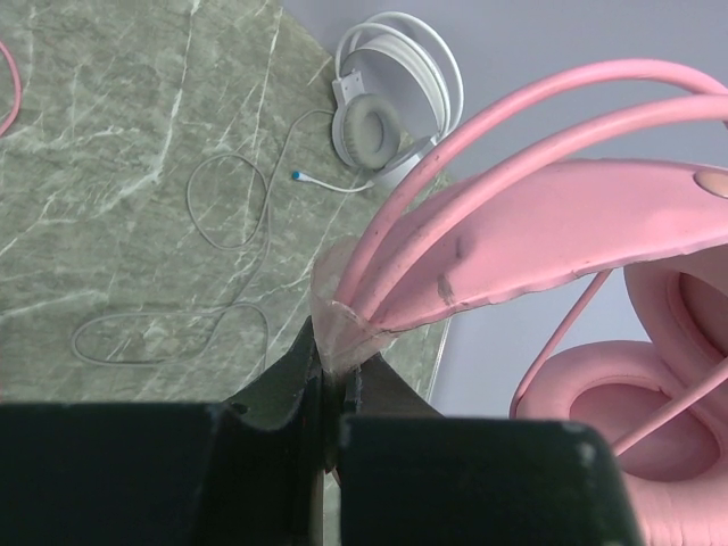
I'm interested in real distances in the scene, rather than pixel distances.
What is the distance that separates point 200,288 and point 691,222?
0.482 m

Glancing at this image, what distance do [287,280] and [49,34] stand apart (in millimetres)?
350

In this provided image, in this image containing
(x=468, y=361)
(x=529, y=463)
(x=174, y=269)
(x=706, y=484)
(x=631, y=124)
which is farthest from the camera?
(x=468, y=361)

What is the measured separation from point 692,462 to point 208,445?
0.229 meters

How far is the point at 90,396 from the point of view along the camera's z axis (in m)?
0.432

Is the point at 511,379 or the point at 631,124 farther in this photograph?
the point at 511,379

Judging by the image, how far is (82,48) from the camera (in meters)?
0.396

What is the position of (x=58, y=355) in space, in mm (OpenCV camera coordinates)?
(-282, 74, 408)

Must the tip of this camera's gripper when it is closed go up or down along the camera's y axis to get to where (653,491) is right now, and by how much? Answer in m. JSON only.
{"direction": "down", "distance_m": 0.072}

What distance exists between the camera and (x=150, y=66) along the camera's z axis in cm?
44.0

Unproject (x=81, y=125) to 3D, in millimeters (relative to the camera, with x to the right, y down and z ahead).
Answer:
(-256, -137, 401)

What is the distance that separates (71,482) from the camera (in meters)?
0.030

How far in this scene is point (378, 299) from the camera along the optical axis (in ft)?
0.334

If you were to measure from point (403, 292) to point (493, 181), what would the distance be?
0.106 ft

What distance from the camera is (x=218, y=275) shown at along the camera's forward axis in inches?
20.58

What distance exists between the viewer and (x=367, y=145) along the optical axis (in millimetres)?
616

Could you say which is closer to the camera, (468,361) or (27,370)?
(27,370)

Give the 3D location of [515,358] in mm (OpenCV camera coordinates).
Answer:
(303, 164, 878)

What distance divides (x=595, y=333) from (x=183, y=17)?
2.597ft

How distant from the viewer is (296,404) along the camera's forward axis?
77mm

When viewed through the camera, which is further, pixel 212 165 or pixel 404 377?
pixel 404 377

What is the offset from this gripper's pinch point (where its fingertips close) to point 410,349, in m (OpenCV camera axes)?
(0.095, 0.120, 0.682)

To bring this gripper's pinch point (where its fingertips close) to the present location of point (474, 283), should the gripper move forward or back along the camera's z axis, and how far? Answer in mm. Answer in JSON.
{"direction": "back", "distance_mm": 50}

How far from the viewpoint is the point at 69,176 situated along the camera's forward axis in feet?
1.310

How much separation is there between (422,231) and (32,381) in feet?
1.447

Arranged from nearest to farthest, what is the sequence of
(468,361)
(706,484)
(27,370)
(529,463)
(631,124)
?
(529,463) → (631,124) → (706,484) → (27,370) → (468,361)

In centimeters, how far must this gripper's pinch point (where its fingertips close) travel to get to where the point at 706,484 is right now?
16.6
